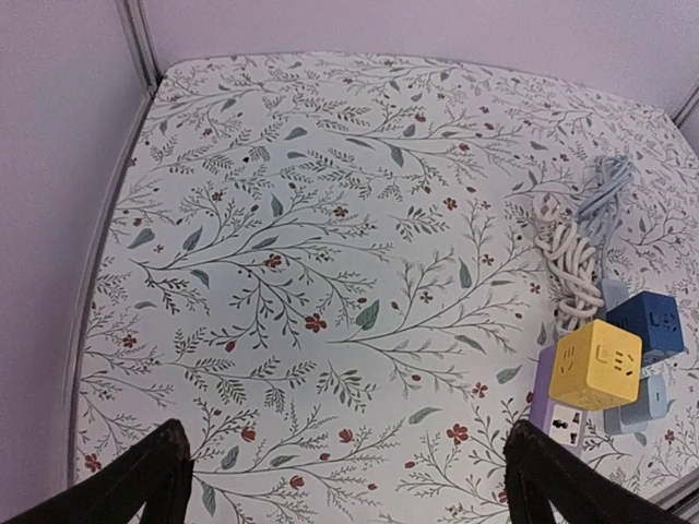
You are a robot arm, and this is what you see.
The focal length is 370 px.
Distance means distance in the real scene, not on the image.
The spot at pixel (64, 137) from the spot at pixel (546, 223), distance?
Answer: 22.2in
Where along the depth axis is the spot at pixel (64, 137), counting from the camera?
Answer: 13.1in
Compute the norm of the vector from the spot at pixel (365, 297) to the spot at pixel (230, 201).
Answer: 7.1in
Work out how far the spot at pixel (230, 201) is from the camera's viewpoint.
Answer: 15.4in
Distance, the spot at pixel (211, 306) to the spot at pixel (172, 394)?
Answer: 3.6in
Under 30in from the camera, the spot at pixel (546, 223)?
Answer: yes
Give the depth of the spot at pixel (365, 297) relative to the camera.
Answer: 13.8in
